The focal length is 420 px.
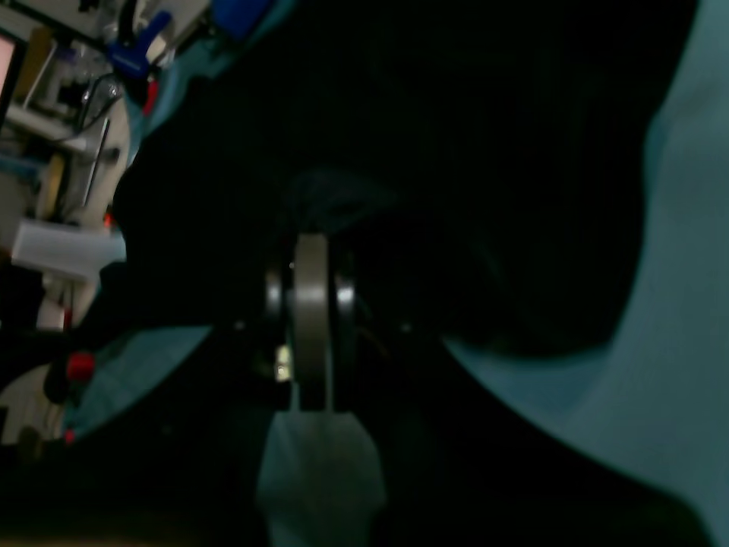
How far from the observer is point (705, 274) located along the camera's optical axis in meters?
0.156

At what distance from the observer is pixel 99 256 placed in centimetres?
63.6

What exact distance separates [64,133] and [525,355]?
1136 mm

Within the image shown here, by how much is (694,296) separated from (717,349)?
0.019 meters

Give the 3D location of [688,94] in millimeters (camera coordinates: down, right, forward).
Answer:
(-68, 121, 169)

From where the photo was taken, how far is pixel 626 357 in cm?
16.5

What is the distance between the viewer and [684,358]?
6.09 inches

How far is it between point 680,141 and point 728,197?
0.028 m

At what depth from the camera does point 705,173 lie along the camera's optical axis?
163mm

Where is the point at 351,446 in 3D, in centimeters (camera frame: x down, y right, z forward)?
(9.6, -0.8, 23.1)

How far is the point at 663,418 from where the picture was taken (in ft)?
0.507

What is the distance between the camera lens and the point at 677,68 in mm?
161

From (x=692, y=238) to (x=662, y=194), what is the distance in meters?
0.020

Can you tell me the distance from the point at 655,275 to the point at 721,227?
0.98 inches

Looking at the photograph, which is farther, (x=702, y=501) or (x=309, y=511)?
(x=309, y=511)

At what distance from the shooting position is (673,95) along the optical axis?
0.161 m

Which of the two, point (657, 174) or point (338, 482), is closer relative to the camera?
point (657, 174)

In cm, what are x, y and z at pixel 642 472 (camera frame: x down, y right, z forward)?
(7.0, 9.6, 15.5)

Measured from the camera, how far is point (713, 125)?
6.49 inches
